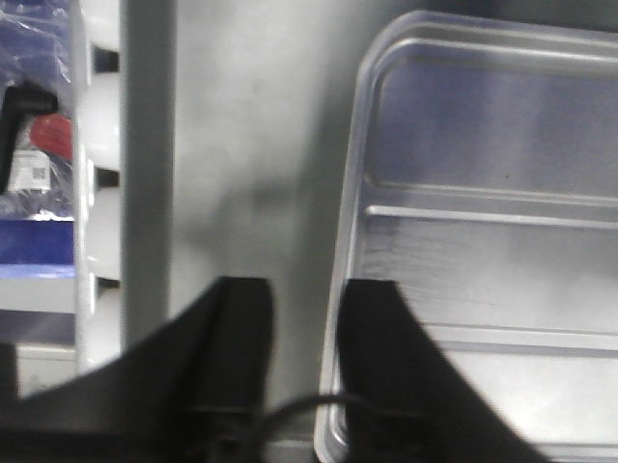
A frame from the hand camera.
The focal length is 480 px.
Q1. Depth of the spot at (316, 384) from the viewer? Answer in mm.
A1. 163 millimetres

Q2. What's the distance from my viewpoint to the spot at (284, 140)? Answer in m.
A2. 0.138 metres

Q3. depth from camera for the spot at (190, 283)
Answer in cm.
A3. 14.8 centimetres

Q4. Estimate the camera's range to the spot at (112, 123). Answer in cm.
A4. 13.2 centimetres

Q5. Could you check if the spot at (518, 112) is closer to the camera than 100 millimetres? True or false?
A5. False

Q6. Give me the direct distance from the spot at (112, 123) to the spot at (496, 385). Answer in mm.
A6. 143 millimetres

